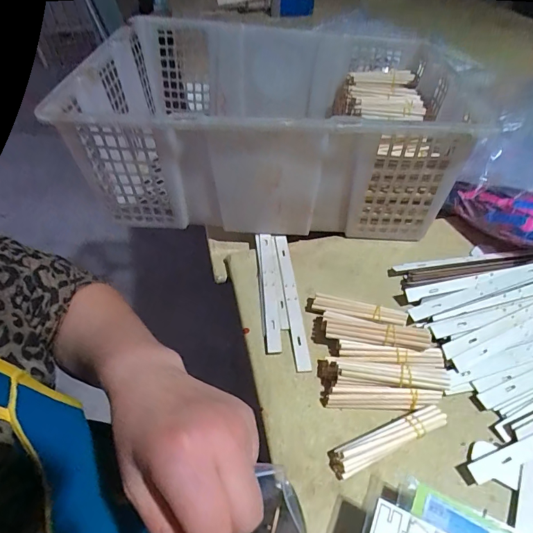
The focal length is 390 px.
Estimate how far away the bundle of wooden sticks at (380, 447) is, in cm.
33.4
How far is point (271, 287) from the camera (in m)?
0.452
